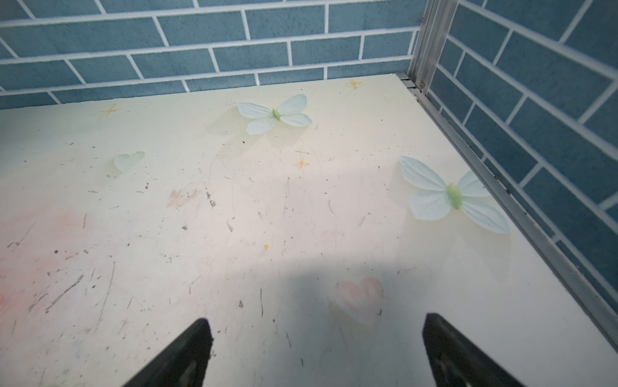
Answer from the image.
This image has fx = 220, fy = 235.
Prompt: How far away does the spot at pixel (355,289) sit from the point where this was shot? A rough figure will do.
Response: approx. 17 centimetres

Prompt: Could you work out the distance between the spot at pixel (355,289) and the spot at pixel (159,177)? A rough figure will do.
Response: approx. 23 centimetres

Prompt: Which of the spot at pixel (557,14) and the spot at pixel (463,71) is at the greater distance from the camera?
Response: the spot at pixel (463,71)

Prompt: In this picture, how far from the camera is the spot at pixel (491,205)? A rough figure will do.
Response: approx. 21 centimetres

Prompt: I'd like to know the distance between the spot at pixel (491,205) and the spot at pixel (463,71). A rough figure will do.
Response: approx. 23 centimetres

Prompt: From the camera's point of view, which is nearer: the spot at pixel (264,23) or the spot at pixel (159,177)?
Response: the spot at pixel (159,177)

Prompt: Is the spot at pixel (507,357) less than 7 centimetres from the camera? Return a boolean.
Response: false

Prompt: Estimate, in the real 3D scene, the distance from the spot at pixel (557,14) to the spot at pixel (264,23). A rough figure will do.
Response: approx. 34 centimetres

